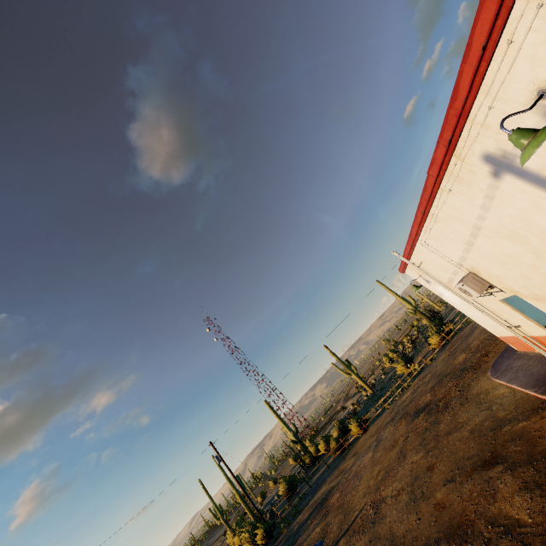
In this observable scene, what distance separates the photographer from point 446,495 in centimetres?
739

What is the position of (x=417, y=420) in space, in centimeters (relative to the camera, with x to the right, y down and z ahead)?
(720, 733, 1360)

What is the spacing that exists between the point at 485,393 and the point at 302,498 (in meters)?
20.5

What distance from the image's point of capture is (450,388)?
1315cm

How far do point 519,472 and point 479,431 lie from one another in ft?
8.93

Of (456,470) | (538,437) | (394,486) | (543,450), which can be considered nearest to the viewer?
(543,450)

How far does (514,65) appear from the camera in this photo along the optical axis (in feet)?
9.02

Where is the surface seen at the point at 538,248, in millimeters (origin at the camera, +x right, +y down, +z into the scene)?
(4616, -422, 4742)

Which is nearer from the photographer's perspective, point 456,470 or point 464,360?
point 456,470

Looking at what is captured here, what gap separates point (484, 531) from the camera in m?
5.55

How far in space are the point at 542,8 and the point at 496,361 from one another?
1249cm

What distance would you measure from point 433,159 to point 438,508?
8824 millimetres

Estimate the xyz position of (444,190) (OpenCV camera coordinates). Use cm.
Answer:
(329, -158, 525)

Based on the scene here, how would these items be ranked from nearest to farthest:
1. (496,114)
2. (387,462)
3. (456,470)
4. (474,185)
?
1. (496,114)
2. (474,185)
3. (456,470)
4. (387,462)

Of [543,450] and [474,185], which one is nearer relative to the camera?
[474,185]

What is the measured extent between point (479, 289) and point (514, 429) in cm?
378

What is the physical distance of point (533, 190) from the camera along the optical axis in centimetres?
383

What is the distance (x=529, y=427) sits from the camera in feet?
22.0

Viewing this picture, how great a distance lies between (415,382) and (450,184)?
2084 cm

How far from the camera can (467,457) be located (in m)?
7.83

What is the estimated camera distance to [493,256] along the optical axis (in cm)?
595

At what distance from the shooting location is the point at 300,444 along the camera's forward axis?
113 ft

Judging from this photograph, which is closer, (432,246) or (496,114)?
(496,114)
